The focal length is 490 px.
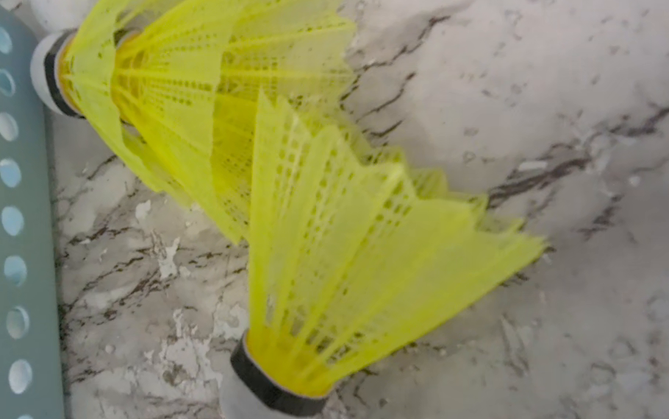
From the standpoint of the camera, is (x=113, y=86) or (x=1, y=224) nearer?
(x=113, y=86)

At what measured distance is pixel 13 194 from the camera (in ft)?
0.457

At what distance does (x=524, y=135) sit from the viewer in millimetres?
141

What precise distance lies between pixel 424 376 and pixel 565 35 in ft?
0.291

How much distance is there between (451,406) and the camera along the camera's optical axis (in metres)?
0.132

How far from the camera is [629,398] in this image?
0.127 meters

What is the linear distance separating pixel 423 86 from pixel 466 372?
0.072m

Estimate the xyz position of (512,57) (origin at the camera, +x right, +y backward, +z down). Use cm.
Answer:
(4.4, -14.5, -3.7)

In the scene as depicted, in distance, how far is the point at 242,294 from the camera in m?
0.145

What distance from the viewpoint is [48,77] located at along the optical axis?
14.1 centimetres

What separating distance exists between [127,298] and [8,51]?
0.089m

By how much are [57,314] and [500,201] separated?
13.8cm

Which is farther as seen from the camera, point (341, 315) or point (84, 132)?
point (84, 132)

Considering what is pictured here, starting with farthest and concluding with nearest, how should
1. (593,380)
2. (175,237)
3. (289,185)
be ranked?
(175,237) > (593,380) > (289,185)

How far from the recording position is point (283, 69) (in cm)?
14.7

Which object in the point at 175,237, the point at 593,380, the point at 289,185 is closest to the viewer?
the point at 289,185

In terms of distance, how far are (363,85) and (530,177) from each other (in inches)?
1.96

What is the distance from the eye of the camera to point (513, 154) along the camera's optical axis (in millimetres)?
140

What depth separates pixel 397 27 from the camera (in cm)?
15.2

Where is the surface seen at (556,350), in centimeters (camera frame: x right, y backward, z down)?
(5.1, -13.1, 3.2)

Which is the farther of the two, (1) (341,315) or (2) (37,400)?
(2) (37,400)

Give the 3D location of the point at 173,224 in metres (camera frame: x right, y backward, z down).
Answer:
(-0.052, -0.153, 0.004)
